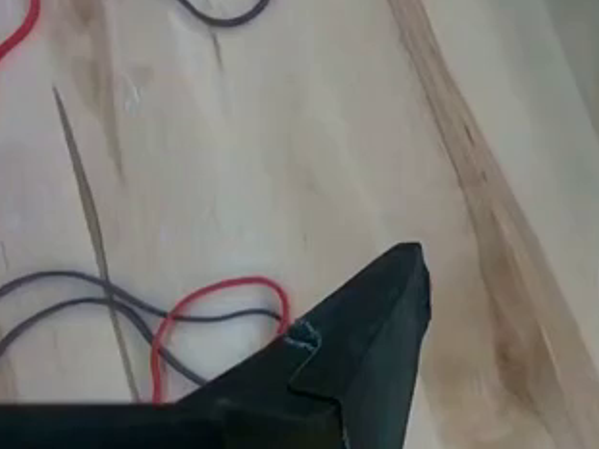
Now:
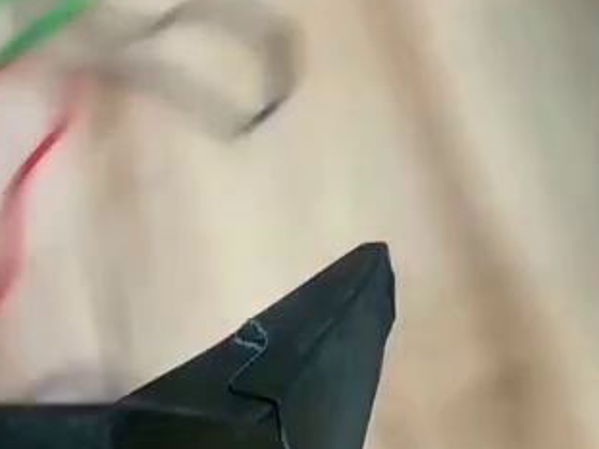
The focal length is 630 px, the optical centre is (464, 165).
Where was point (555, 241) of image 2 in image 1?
[532, 138]
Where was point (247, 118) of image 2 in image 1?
[233, 17]
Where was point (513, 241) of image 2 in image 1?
[493, 137]
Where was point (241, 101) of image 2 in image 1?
[225, 0]
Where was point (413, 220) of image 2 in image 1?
[402, 124]
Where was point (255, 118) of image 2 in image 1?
[240, 18]
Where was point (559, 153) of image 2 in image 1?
[535, 58]
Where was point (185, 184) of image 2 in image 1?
[168, 79]
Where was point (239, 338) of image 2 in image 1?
on the gripper
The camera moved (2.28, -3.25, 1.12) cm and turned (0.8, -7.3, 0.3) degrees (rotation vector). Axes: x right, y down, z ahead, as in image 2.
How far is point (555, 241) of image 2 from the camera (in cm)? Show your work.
Match in image 1: (532, 138)
Lens distortion: small
With the camera's turn undone = (532, 138) rotated by (-0.8, 7.3, -0.3) degrees = (615, 146)
Shift in y = 146 - 241 = -95 px
Pixels from centre = 146 - 165 = -19 px
Depth = (focal length * move down - pixels from centre * move ahead) / shift = (630 * (-3.25) - (-19) * 1.12) / (-95) = (-2047.5 - (-21.28)) / (-95) = -2026.22 / (-95) = 21.3 cm
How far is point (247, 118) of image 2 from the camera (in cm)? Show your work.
Match in image 1: (233, 17)
Lens distortion: small
With the camera's turn undone = (233, 17) rotated by (-0.8, 7.3, -0.3) degrees = (320, 33)
Shift in y = 33 - 118 = -85 px
Pixels from centre = 33 - 165 = -132 px
Depth = (focal length * move down - pixels from centre * move ahead) / shift = (630 * (-3.25) - (-132) * 1.12) / (-85) = (-2047.5 - (-147.84)) / (-85) = -1899.66 / (-85) = 22.3 cm
